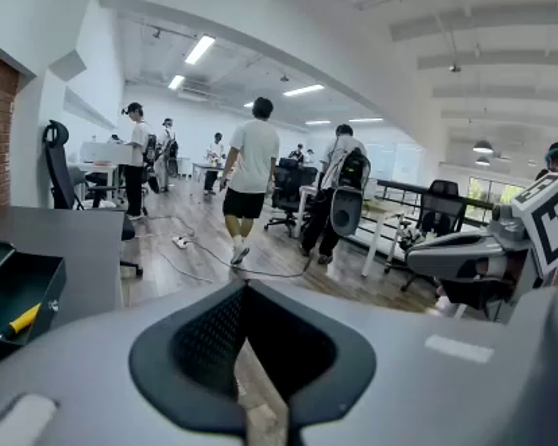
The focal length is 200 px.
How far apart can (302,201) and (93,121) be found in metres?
3.448

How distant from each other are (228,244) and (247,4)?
2475mm

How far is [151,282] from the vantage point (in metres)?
1.399

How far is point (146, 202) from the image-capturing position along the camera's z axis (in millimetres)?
3067

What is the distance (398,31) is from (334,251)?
11.857ft

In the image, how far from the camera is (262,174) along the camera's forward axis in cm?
181.3

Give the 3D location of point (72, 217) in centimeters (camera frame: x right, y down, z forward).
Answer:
(-75.6, 1.7, 53.3)

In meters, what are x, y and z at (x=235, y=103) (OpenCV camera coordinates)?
(-1.101, -3.175, 4.711)

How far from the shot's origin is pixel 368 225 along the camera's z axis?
11.549 feet

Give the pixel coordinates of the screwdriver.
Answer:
[23, 320]

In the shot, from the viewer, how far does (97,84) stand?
1.589 metres

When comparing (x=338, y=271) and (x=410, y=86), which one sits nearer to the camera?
(x=338, y=271)

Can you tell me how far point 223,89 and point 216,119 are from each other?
83.5cm

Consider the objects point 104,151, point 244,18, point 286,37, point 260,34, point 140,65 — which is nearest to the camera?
point 244,18

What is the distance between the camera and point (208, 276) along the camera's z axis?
1692 millimetres

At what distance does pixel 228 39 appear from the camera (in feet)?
4.234

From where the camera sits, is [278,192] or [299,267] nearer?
[299,267]

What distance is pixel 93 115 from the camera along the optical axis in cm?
190.6
